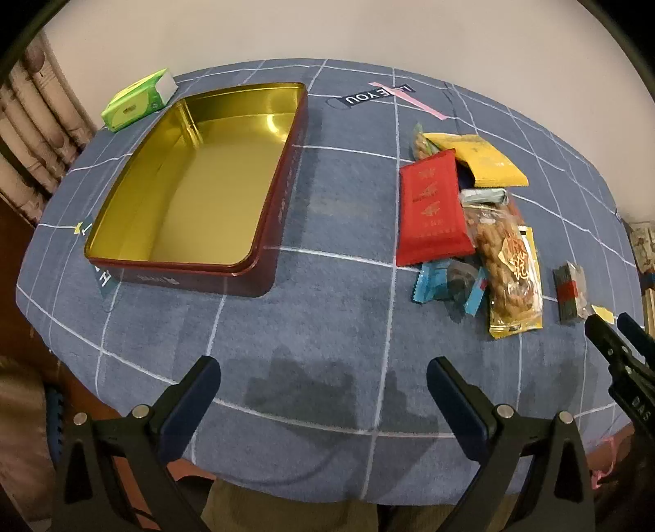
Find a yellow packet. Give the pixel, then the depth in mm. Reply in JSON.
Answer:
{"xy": [489, 164], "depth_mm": 169}

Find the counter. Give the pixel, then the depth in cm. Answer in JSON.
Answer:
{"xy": [336, 327], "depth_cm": 17.4}

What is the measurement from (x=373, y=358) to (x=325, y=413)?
5.0 cm

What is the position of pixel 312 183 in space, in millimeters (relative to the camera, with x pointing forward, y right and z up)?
(220, -10, 91)

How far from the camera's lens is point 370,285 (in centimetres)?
18.4

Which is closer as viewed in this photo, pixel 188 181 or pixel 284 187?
pixel 284 187

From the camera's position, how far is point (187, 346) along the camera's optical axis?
0.549 feet

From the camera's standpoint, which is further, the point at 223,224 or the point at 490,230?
the point at 223,224

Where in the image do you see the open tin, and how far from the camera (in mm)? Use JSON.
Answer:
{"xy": [205, 184], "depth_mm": 222}

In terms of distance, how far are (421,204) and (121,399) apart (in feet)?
1.001

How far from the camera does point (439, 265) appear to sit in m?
0.171

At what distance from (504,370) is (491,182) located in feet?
0.518

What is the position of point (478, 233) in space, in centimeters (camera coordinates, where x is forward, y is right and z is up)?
(16.5, 11.9, 3.8)

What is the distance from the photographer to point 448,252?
0.536ft

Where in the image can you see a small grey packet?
(569, 293)

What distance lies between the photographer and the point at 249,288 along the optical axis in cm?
16.5

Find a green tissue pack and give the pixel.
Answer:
[137,100]

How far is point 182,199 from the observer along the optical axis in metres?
0.216

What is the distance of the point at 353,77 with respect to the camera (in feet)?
1.000

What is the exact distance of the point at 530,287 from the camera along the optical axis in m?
0.142

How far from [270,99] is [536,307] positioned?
1.131 feet

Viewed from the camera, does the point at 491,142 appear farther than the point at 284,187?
Yes
